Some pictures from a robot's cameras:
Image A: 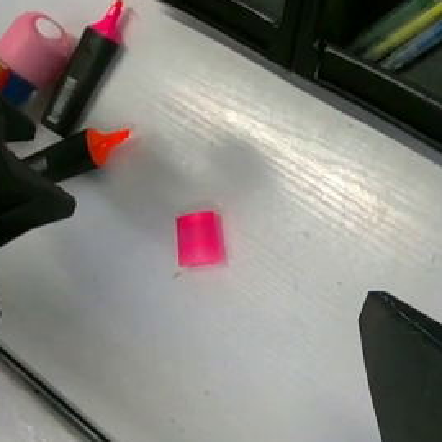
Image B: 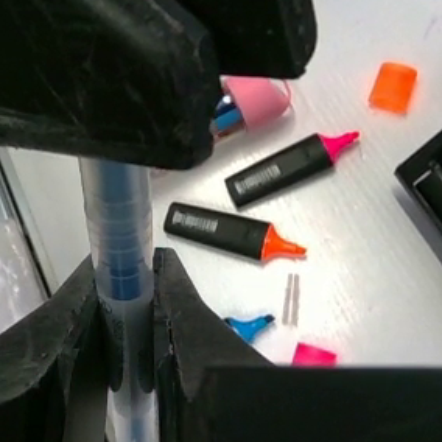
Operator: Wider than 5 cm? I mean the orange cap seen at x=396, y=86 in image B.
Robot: No
